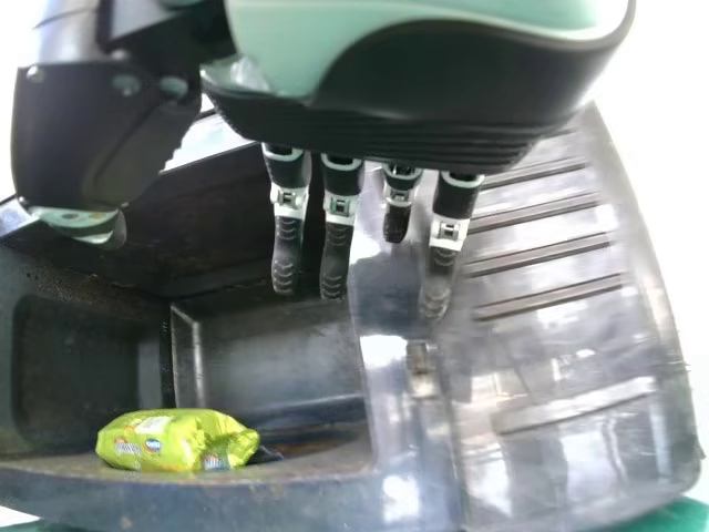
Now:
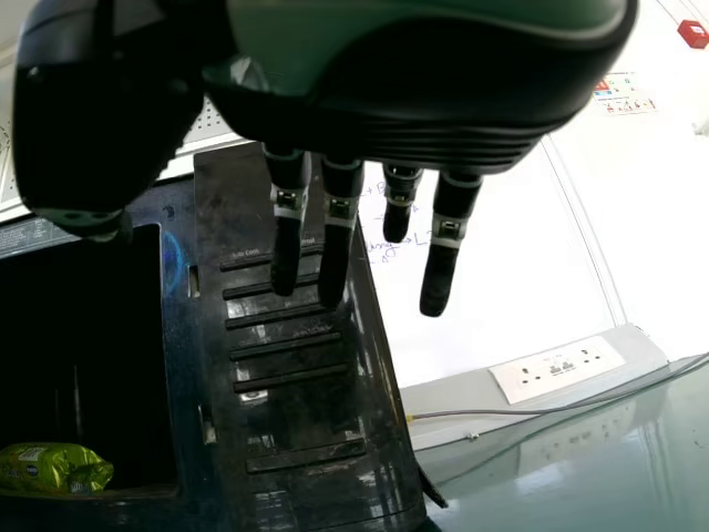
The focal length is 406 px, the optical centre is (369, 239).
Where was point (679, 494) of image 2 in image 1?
out of view
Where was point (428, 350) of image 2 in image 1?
hidden
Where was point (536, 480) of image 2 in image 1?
hidden
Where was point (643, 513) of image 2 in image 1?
out of view
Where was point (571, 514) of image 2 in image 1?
out of view
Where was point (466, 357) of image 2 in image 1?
hidden
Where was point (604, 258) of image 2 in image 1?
out of view
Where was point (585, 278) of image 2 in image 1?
out of view
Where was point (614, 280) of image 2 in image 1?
out of view
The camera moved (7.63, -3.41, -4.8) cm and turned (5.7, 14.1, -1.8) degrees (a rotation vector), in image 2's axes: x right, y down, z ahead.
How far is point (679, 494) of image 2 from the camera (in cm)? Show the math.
Match in image 1: out of view, so can't triangulate
Estimated depth ≈ 52.5 cm
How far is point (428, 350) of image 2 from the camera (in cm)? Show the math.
Match in image 1: hidden, so can't triangulate
Estimated depth ≈ 73.7 cm
